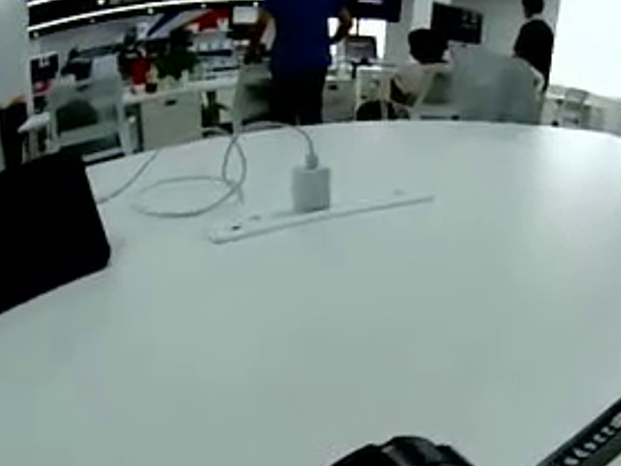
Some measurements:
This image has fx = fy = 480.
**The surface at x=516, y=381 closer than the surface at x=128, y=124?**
yes

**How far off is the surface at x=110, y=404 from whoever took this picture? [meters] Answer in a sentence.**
That's 0.28 meters.

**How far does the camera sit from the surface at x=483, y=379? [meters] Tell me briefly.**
0.29 meters or so.

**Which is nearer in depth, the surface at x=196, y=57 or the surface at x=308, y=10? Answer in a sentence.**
The surface at x=308, y=10 is nearer.

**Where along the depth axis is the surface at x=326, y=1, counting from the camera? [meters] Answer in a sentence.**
That's 3.06 meters.

